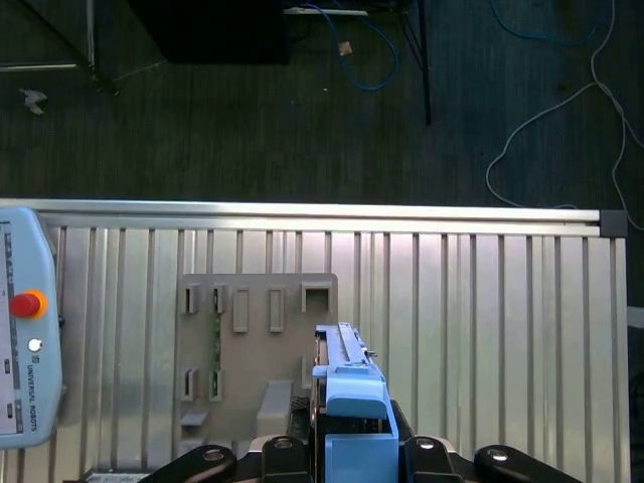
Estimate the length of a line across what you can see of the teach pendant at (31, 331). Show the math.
Actual span ≈ 28.9 cm
Edges: (31, 209), (31, 446)
Span in pixels = 446 - 209 = 237 px
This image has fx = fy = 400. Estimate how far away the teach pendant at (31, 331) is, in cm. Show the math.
Distance from the camera = focal length * actual span / span in pixels = 400 * 28.9 / 237 = 48.8 cm
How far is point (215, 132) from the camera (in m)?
1.387
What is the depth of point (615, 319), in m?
0.548
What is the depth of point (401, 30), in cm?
143.1
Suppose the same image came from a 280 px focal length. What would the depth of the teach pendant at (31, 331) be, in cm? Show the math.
Distance from the camera = focal length * actual span / span in pixels = 280 * 28.9 / 237 = 34.1 cm
